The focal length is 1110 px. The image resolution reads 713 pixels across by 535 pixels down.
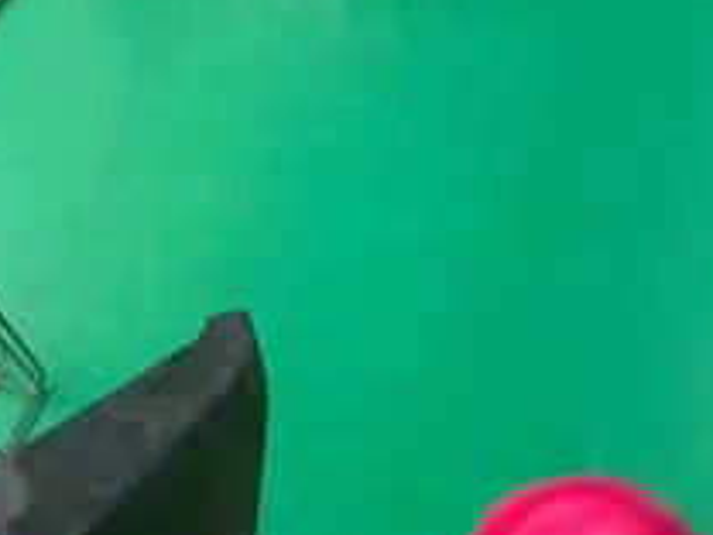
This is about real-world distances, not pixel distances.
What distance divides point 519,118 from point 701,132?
70 millimetres

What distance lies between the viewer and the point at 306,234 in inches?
16.80

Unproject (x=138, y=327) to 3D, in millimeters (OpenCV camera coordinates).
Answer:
(-81, 22, 427)

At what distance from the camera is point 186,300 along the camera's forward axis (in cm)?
42.7

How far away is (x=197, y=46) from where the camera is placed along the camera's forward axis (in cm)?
50.7

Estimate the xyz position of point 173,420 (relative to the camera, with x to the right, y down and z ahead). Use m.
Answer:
(-0.013, 0.011, 0.084)

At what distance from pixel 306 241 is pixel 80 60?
0.576ft

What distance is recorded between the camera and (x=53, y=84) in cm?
52.4

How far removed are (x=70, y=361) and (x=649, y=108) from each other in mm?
237

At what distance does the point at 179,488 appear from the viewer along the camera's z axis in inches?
3.21

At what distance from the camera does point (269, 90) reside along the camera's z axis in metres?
0.477

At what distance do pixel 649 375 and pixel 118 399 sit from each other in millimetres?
285

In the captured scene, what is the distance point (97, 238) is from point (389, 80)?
0.444 ft

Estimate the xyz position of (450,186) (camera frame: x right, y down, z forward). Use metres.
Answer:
(0.036, -0.031, 0.417)

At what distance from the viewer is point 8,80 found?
0.536m

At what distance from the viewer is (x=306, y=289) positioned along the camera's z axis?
0.412m

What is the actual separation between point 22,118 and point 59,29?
5.6 cm

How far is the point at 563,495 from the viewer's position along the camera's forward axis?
0.285 meters
